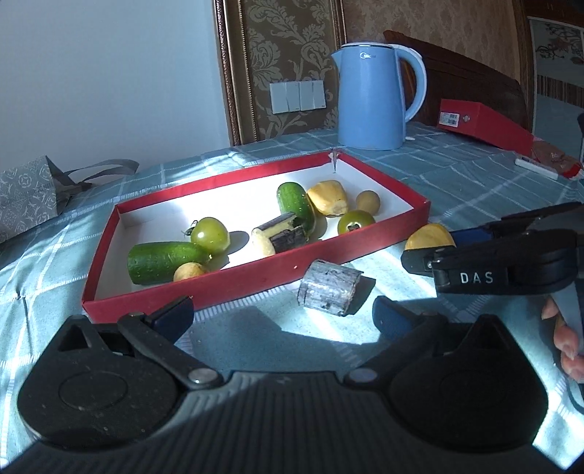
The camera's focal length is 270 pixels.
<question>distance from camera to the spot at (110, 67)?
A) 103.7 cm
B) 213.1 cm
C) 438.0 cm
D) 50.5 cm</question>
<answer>D</answer>
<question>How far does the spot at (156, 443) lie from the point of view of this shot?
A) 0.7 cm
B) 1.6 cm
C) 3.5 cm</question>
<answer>C</answer>
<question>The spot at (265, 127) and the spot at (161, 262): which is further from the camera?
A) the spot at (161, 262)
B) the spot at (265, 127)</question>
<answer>B</answer>
